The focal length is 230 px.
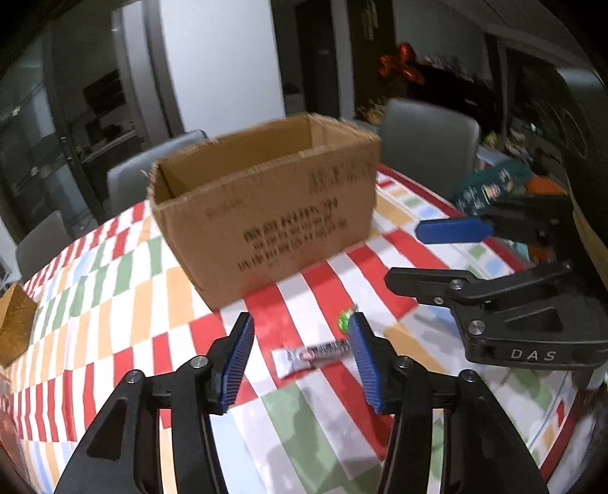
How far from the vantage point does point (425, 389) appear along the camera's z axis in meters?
0.060

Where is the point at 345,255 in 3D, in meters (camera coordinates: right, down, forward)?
(0.059, -0.005, 0.304)

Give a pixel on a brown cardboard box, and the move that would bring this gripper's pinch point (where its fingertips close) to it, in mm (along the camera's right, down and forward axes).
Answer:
[266, 205], offset (-30, -81, 69)

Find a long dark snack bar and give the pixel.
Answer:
(310,356)

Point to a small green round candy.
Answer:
(345, 319)

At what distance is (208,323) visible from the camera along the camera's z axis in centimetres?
25.0

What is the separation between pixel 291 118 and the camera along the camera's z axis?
29.1 centimetres

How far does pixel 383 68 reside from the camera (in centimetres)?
175.9

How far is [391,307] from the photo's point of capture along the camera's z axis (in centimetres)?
24.2

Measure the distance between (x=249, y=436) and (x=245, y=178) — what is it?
0.222 meters

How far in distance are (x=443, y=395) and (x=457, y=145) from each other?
76.2 cm

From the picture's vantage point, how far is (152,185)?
0.594 ft

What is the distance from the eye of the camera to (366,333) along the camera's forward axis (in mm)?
98

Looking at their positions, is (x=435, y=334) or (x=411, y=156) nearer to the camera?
(x=435, y=334)

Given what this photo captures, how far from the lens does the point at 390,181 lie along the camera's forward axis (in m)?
0.433

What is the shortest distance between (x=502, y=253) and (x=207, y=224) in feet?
1.339

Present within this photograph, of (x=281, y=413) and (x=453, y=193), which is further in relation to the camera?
(x=453, y=193)

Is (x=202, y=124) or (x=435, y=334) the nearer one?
(x=435, y=334)

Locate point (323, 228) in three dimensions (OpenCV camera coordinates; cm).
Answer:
(2.4, -3.3, 25.6)

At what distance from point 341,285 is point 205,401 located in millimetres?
223
